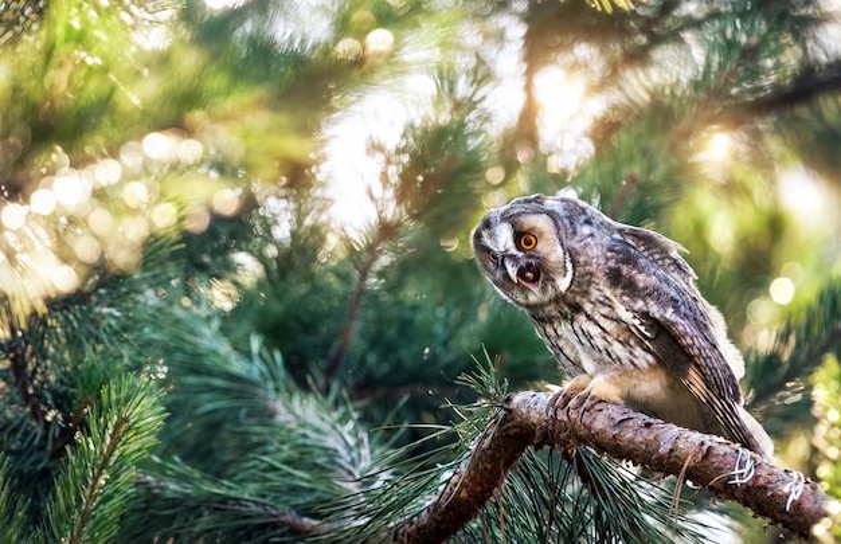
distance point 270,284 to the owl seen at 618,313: 0.49 m
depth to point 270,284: 1.55 m
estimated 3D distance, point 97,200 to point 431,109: 0.38 m
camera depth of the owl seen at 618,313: 1.19 m
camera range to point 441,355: 1.48 m
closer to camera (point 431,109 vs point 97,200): Point 97,200
